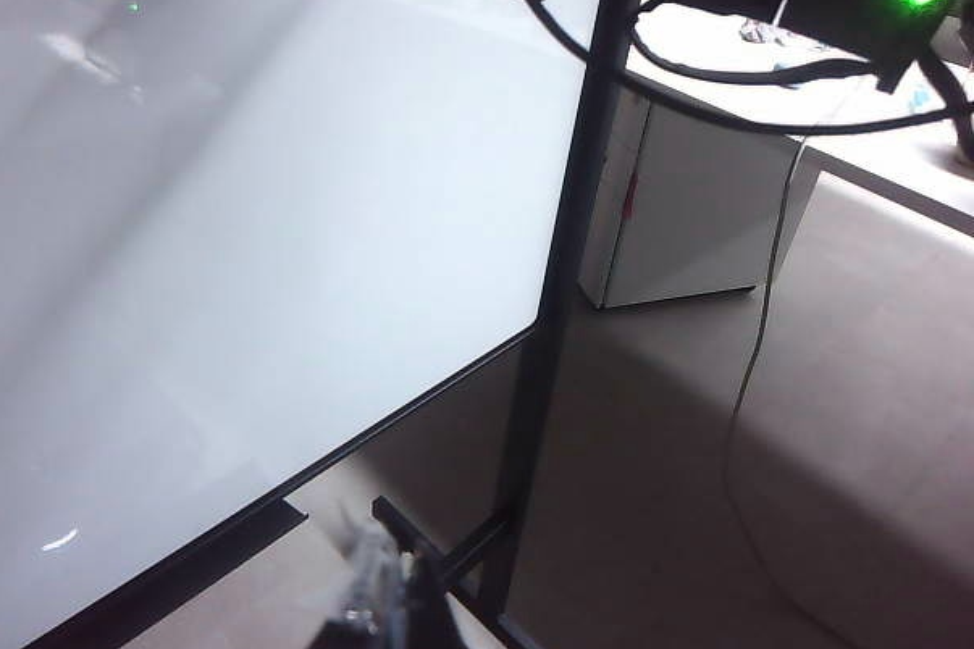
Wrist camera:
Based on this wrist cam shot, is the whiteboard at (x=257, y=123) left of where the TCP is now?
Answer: Yes.
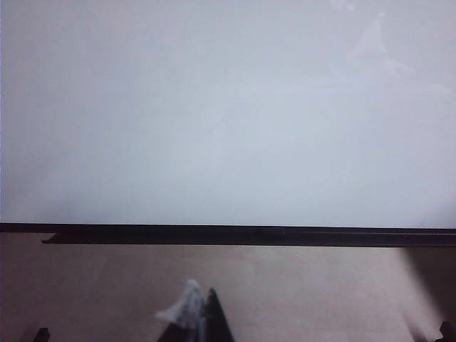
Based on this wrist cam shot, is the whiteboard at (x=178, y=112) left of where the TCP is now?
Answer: Yes.
